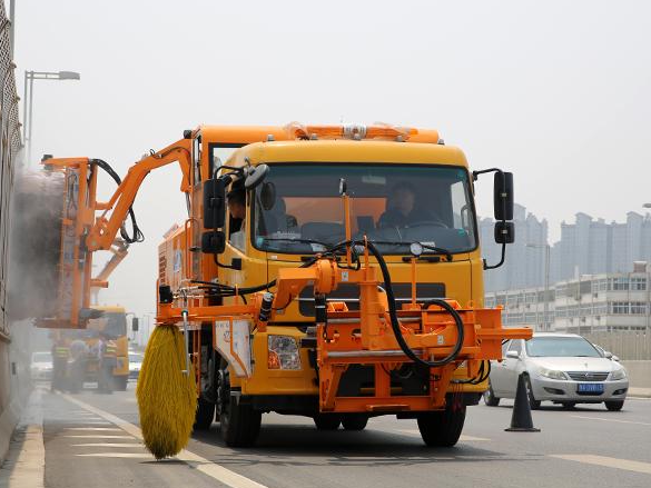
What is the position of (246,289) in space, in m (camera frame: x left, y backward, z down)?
(0.74, -13.86, 0.43)

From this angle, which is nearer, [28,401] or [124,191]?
[124,191]

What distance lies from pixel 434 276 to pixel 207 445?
10.5 feet

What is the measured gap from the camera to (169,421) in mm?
12410

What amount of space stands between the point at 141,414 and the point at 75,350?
3696cm

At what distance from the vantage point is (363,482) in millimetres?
10870

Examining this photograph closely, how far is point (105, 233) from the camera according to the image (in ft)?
72.6

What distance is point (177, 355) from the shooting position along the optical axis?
12782 mm

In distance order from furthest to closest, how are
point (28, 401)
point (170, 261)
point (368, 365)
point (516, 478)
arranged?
point (28, 401) > point (170, 261) > point (368, 365) > point (516, 478)

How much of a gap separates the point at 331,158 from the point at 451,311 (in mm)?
2342

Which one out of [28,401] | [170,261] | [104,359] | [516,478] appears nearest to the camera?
[516,478]

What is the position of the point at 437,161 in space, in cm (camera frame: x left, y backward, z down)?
(-114, -1491, -83)

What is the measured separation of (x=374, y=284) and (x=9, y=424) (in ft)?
19.4

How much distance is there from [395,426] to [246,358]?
7.22m

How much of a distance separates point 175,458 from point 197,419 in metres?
5.08

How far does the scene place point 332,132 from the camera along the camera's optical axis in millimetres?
15462

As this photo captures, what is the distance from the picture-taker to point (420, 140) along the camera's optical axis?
16.6m

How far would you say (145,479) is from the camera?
431 inches

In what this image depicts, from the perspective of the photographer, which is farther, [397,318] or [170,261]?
[170,261]

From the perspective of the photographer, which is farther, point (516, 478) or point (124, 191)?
point (124, 191)

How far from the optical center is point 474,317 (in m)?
13.4

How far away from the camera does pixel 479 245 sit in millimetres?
14662

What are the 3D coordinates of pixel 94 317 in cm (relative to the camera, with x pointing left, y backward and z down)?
(359, -2287, 114)
